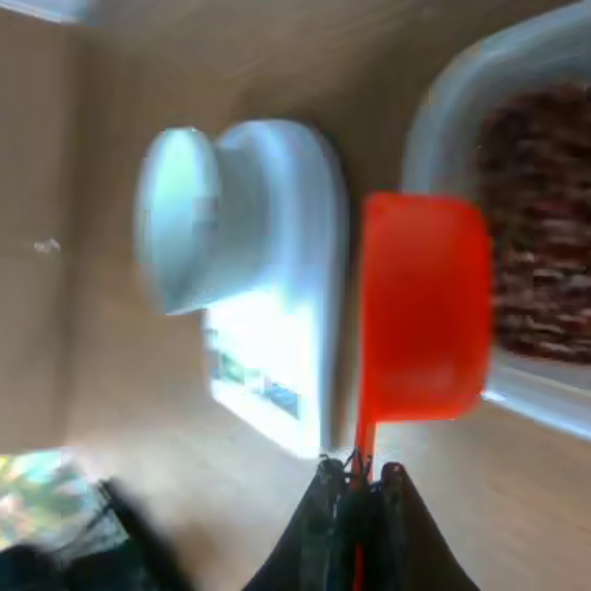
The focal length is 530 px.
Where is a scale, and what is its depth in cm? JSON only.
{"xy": [242, 196], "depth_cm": 32.1}
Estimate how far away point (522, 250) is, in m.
0.186
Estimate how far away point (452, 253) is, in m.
0.111
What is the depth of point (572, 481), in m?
0.228
